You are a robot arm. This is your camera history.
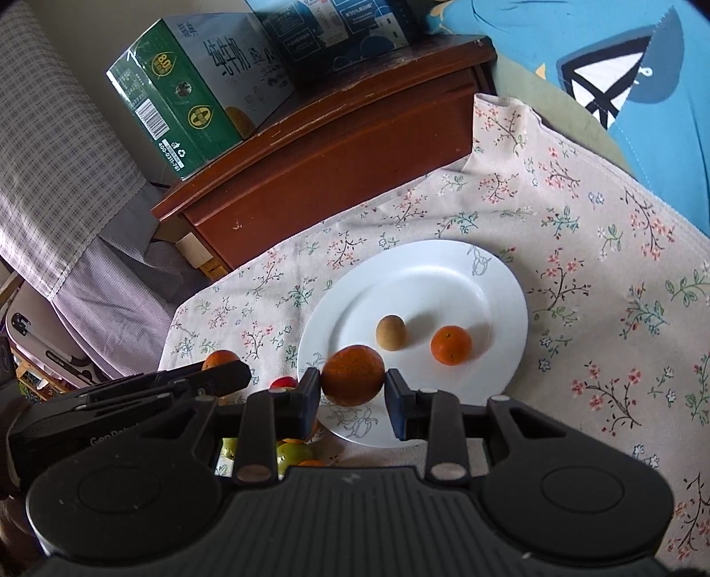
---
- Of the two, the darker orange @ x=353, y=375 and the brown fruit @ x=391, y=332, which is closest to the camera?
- The darker orange.
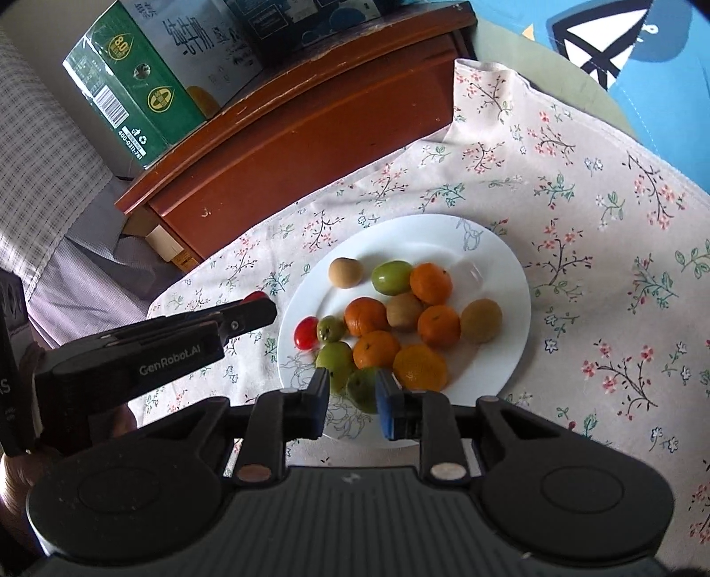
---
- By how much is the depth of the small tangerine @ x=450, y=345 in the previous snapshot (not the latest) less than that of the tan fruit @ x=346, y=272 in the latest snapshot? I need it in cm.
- 5.5 cm.
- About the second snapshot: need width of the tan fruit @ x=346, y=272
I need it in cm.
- 3.1 cm.
